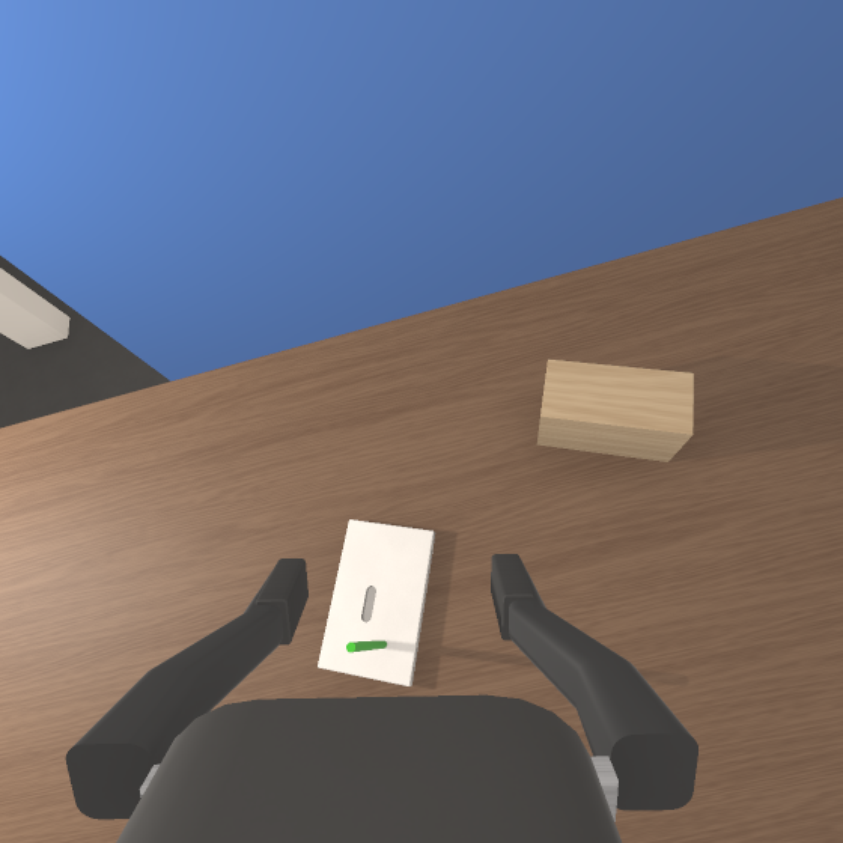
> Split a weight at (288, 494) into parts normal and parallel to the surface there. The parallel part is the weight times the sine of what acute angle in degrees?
0
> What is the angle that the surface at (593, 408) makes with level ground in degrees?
0
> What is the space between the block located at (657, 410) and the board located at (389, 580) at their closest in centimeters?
8.9
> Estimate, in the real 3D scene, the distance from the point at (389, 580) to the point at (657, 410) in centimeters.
18.6
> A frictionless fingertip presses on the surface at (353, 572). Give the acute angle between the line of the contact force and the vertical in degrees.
0
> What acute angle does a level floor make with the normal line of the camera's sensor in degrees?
66
